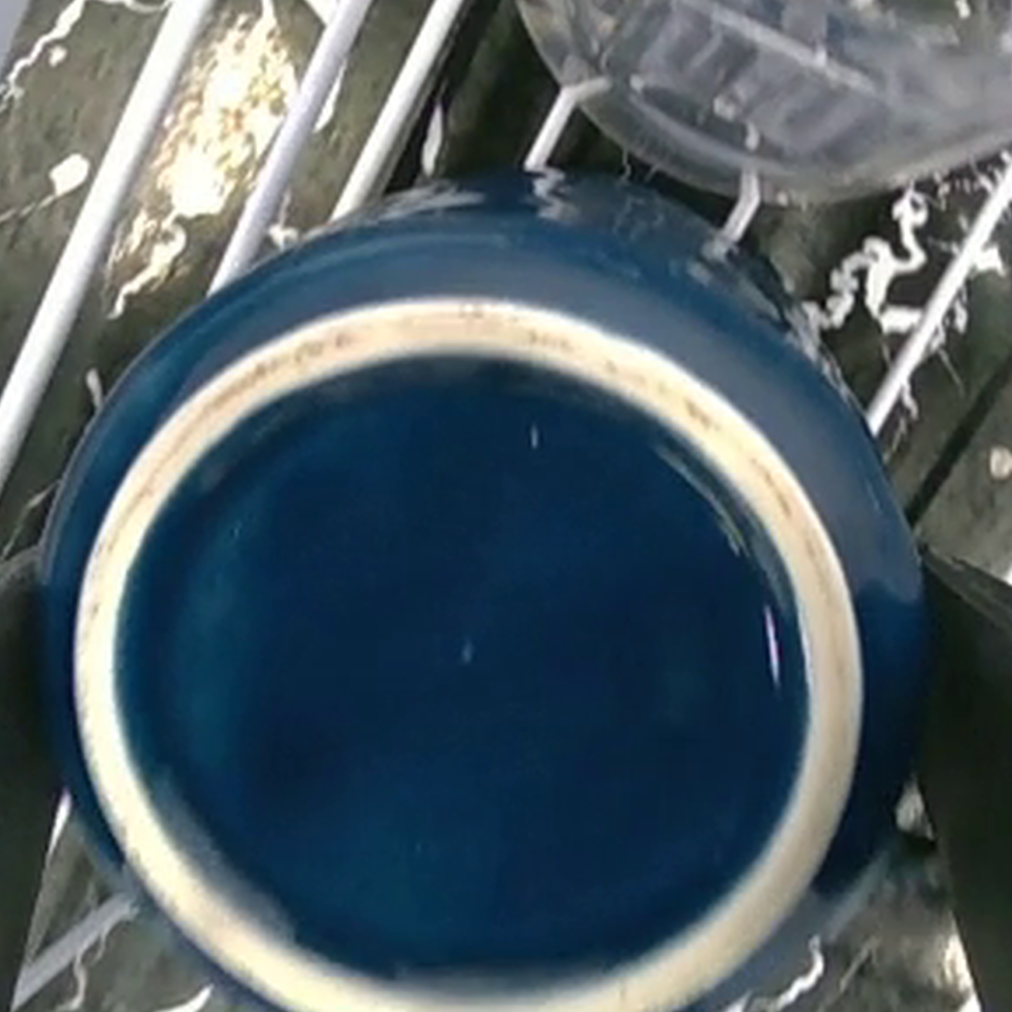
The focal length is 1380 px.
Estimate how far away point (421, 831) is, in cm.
12.5
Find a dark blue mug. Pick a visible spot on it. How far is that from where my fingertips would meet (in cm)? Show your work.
Where the fingertips would meet: pixel (487, 582), depth ≈ 14.9 cm
Dark blue mug: pixel (484, 625), depth ≈ 12.1 cm
Forward = object depth - fingertip depth = 12.1 - 14.9 = -2.8 cm
Right of the fingertips ≈ 0.0 cm
Down from the fingertips ≈ 0.0 cm
Straight-line distance = √(forward² + right² + down²) = √((-2.8)² + 0.0² + 0.0²) = 2.8 cm
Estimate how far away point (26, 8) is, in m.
0.21
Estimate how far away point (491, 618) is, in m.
0.12
